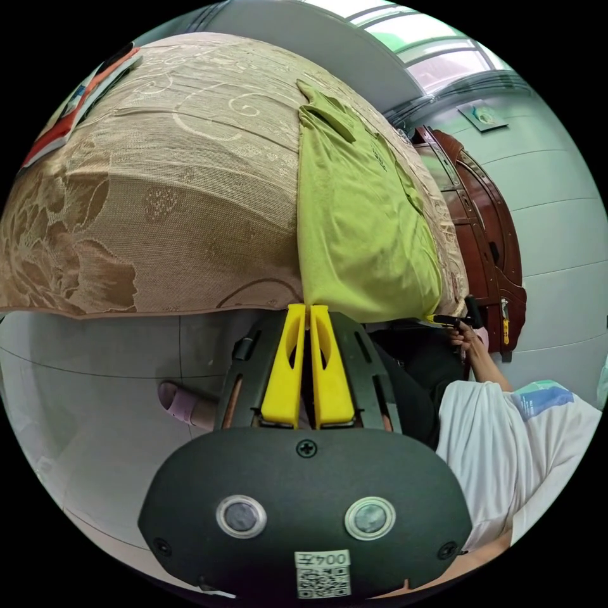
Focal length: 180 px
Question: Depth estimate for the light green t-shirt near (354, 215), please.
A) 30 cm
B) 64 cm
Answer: A) 30 cm

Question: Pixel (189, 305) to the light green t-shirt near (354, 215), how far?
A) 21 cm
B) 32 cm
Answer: B) 32 cm

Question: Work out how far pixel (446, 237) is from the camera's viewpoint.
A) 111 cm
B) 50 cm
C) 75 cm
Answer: A) 111 cm

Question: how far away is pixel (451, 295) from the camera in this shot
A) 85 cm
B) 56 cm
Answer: A) 85 cm

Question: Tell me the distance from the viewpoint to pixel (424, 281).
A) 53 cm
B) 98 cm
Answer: A) 53 cm

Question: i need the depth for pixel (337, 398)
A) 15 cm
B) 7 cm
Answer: B) 7 cm

